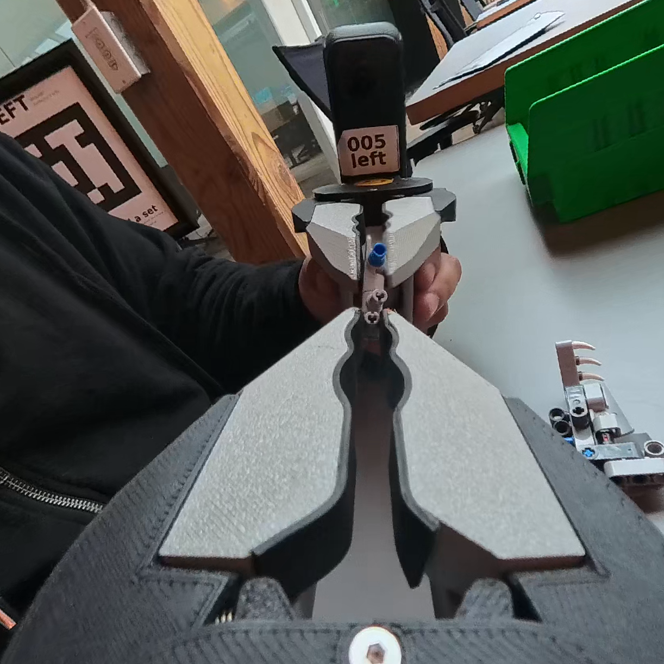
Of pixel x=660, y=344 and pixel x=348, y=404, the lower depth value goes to pixel x=348, y=404.
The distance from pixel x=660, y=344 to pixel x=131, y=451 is 0.341 metres.
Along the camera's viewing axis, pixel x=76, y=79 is 0.729 metres out.
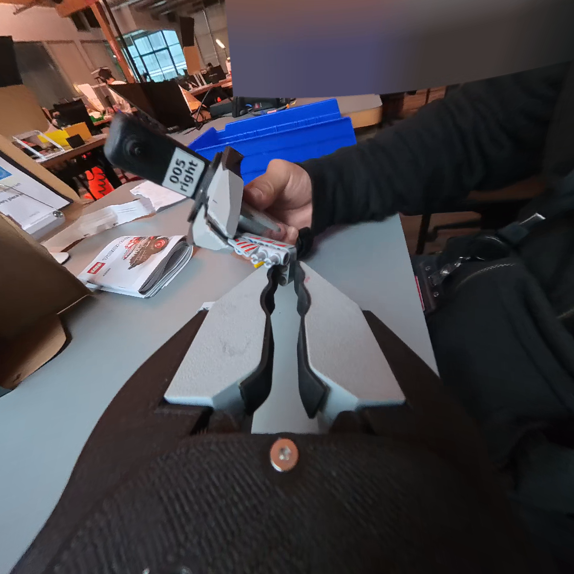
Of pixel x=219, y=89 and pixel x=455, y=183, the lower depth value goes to pixel x=455, y=183.
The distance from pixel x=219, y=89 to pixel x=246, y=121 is 2.994 metres.
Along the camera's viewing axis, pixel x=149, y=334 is 0.252 metres out.
